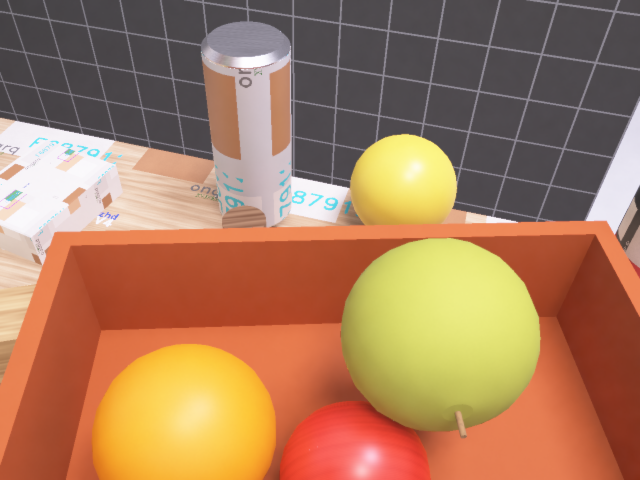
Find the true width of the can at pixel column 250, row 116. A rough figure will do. Approx. 50 mm
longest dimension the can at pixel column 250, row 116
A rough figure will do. Approx. 117 mm
